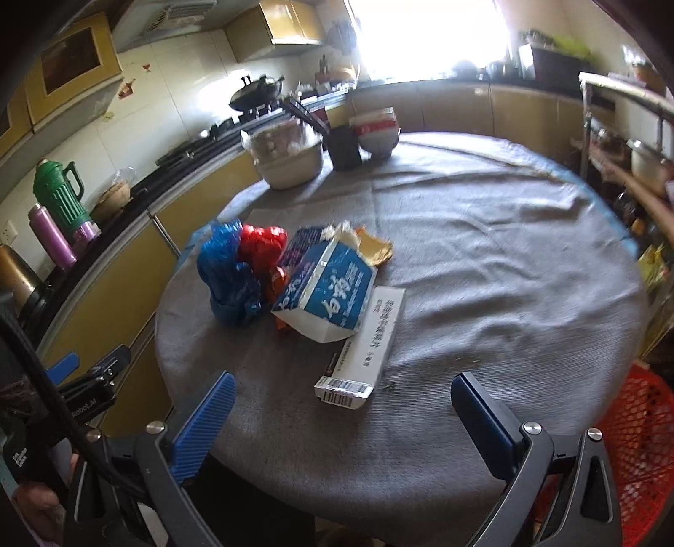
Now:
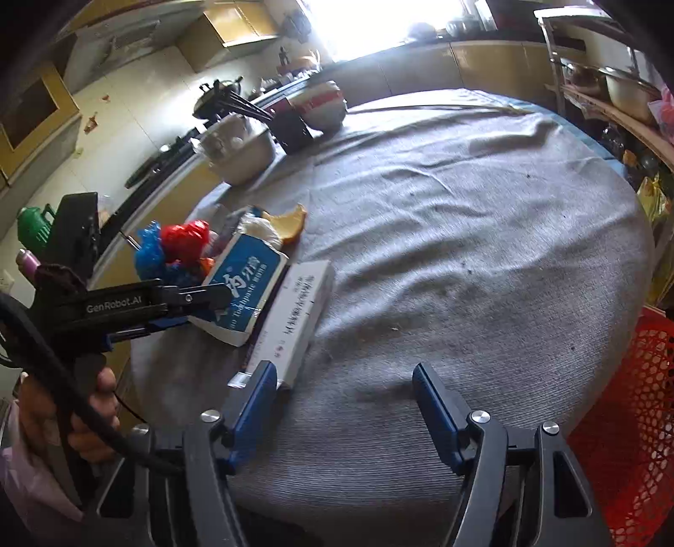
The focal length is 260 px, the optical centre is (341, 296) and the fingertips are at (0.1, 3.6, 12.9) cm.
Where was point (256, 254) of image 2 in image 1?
[354, 262]
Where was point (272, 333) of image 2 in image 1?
[360, 344]
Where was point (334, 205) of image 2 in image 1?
[405, 240]
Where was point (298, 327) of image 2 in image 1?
[385, 343]
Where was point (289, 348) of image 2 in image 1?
[377, 360]
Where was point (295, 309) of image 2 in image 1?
[379, 327]
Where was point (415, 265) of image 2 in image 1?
[486, 312]
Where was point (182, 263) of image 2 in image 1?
[250, 266]
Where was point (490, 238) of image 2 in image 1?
[539, 299]
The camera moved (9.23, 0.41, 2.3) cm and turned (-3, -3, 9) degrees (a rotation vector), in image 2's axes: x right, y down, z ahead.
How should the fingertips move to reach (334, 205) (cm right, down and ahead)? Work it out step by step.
In image 1: (405, 240)
Lens distortion: small
Without the rotation = (405, 240) rotated by (3, 3, -9) degrees = (410, 214)
Disparity in x = 410 - 334 = 76 px
Pixels from centre = 410 - 341 = 69 px
Depth = (focal length · move right - pixels from centre · move ahead) / disparity = (260 · 9.23 - 69 · 2.3) / 76 = (2399.8 - 158.7) / 76 = 2241.1 / 76 = 29.5 cm
Right of the camera ≈ -0.8 cm
Down from the camera ≈ -10.8 cm
Offset = (right, down, depth) - fingertips = (-0.8, -10.8, 29.5) - (0.1, 3.6, 12.9) = (-0.9, -14.4, 16.6) cm
Would the fingertips close on that exact spot? no
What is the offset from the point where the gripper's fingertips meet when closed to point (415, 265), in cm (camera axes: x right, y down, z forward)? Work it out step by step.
In image 1: (486, 312)
Lens distortion: too large to triangulate
Estimated depth ≈ 18.4 cm
Right of the camera ≈ 5.4 cm
Down from the camera ≈ -2.3 cm
Offset = (right, down, depth) - fingertips = (5.4, -2.3, 18.4) - (0.1, 3.6, 12.9) = (5.3, -5.9, 5.5) cm
Would the fingertips close on that exact spot? no
